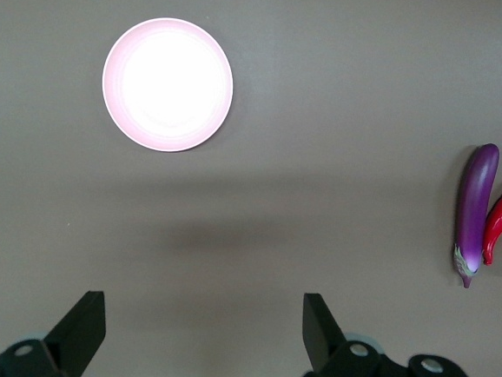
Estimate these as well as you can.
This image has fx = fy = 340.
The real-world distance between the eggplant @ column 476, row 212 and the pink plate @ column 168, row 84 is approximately 53.9 centimeters.
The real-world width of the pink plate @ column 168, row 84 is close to 19.8 centimeters.
